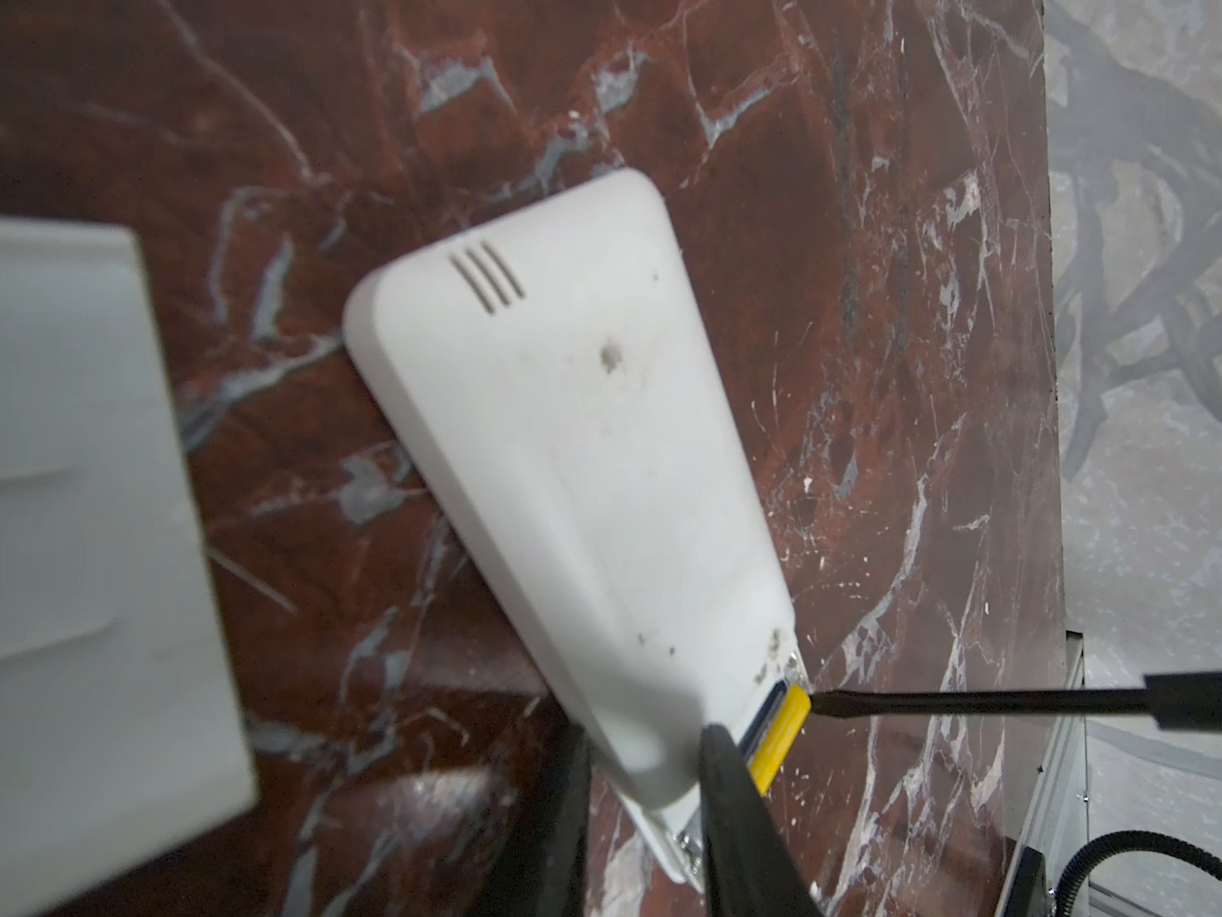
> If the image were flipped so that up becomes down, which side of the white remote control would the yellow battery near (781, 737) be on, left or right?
right
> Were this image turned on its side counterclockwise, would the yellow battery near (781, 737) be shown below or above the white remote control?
above
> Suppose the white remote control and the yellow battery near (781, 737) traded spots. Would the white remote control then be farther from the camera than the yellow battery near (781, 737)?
yes
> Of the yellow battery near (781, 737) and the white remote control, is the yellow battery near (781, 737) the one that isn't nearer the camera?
yes
